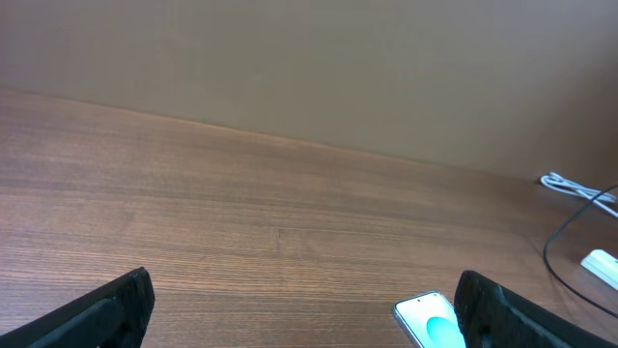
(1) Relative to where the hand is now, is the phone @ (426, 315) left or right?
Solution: right
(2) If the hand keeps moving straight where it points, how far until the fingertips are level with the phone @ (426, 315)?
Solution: roughly 15.5 centimeters
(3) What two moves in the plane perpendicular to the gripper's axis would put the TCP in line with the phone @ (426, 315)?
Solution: right by 12.1 centimeters, down by 20.0 centimeters
